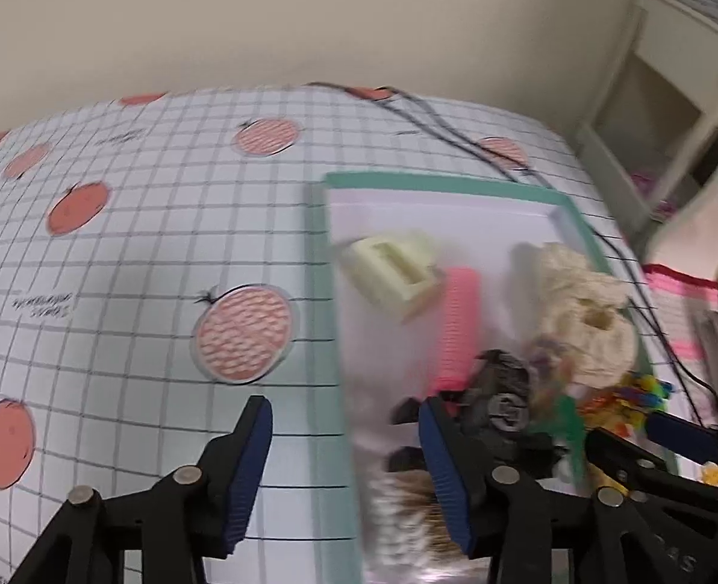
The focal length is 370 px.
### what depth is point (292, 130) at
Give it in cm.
around 35.1 centimetres

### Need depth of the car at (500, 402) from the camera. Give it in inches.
around 5.7 inches

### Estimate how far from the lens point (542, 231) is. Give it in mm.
around 310 millimetres

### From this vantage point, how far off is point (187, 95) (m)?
around 0.383 metres

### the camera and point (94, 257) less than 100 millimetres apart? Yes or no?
no

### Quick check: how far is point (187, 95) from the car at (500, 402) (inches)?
around 18.5 inches

